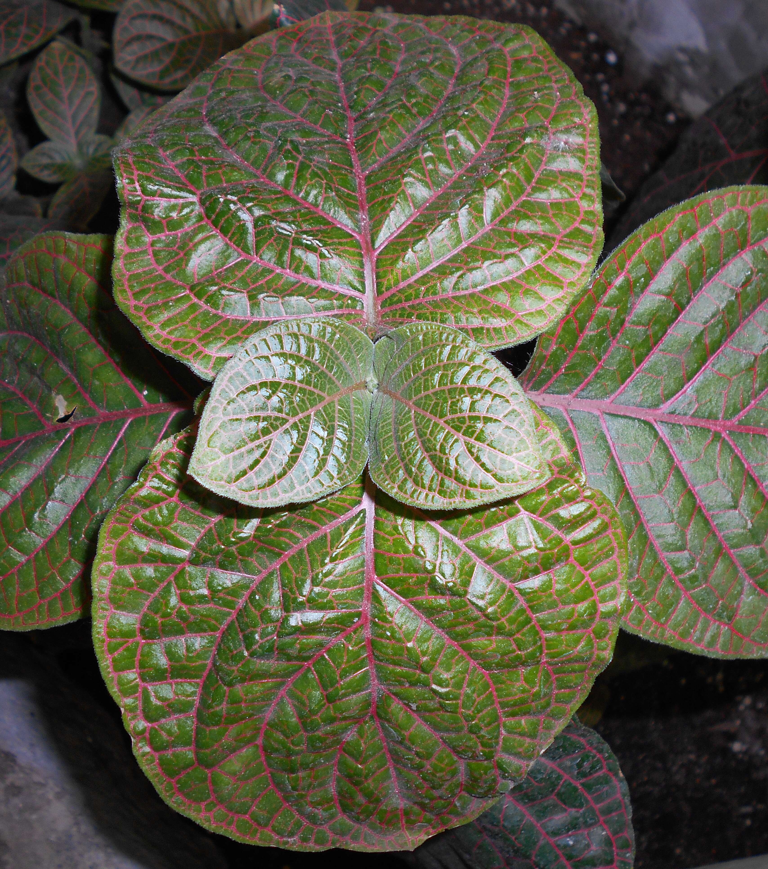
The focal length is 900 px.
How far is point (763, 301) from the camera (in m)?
0.147
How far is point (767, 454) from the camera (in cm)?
14.9
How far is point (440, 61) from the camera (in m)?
0.138
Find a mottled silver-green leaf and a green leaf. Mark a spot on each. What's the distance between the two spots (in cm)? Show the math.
Mottled silver-green leaf: pixel (288, 415), depth ≈ 11.7 cm
Green leaf: pixel (349, 651), depth ≈ 12.9 cm
Gap in the image plane ≈ 3.4 cm
Depth gap = 12.9 − 11.7 = 1.2 cm
Distance = √(gap in the image plane² + depth gap²) = √(3.4² + 1.2²) = 3.6 cm
